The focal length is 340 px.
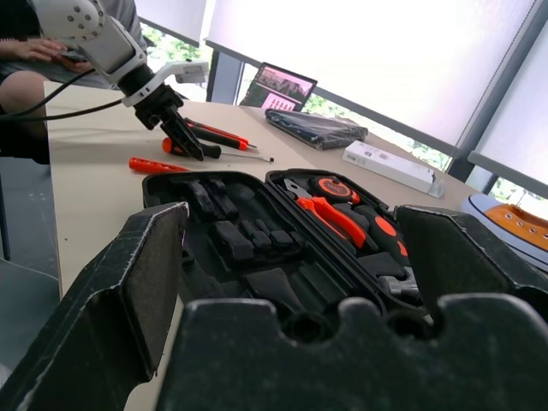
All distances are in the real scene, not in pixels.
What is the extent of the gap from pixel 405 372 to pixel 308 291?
0.240 metres

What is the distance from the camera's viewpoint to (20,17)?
0.316 m

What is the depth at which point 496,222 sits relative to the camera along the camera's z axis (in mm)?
471

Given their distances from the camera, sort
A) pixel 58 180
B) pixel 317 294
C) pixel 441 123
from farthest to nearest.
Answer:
pixel 441 123 → pixel 58 180 → pixel 317 294

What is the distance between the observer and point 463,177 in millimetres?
861

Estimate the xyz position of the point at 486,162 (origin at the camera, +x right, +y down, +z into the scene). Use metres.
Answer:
(0.513, -0.096, 0.791)

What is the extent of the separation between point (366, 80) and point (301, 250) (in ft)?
2.780

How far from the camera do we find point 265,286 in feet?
0.834

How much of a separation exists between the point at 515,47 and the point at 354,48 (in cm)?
42.6

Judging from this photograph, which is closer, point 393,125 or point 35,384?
point 35,384

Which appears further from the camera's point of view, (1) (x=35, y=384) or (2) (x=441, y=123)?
(2) (x=441, y=123)

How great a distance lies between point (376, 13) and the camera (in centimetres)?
97.1

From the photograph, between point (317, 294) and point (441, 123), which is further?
point (441, 123)

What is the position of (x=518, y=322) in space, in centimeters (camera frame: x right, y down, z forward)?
(3.4, 1.7, 4.6)

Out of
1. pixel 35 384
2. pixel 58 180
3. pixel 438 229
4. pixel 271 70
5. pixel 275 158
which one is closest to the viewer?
pixel 35 384

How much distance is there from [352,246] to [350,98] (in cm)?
83.6

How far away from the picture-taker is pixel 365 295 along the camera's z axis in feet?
0.897

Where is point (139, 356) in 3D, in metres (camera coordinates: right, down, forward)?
(-0.025, 0.030, 0.065)

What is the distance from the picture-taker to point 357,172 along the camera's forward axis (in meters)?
0.621

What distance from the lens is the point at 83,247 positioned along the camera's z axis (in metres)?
0.268

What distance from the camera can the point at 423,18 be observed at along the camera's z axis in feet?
2.876

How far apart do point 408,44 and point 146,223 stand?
3.365ft

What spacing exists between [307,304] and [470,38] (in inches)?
33.58
